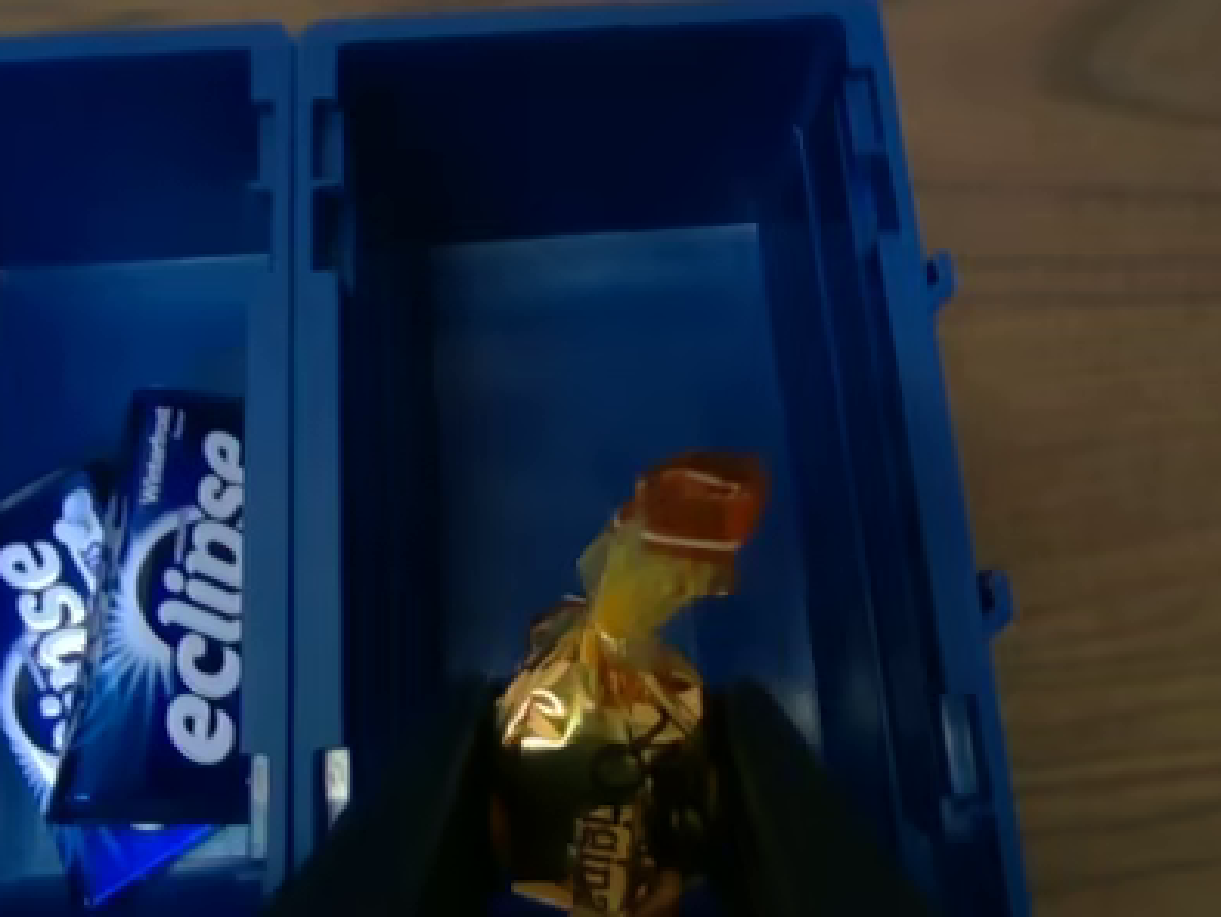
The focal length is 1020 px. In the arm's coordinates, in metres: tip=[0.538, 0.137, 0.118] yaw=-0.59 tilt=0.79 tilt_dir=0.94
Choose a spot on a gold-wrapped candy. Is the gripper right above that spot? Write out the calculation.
Gold-wrapped candy: pixel (615, 704)
Spot straight below the gripper: (626, 680)
Offset right in the image ≈ -0.002 m
Offset up in the image ≈ -0.003 m
Image right, in the arm's axes = (cos(yaw), sin(yaw)) = (cos(-0.59), sin(-0.59)) = (0.831, -0.556)
Image up, in the arm's axes = (-sin(yaw), cos(yaw)) = (0.556, 0.831)
Move = offset right × image right + offset up × image up = -0.002 × (0.831, -0.556) + (-0.003) × (0.556, 0.831) = (-0.003, -0.001) m
Target = tip + move = (0.538, 0.137) + (-0.003, -0.001) = (0.535, 0.136) m
Length of the move = √((-0.003)² + (-0.001)²) = 0.003 m
Lined up (within 0.02 m)? 0.003 < 0.02, so yes
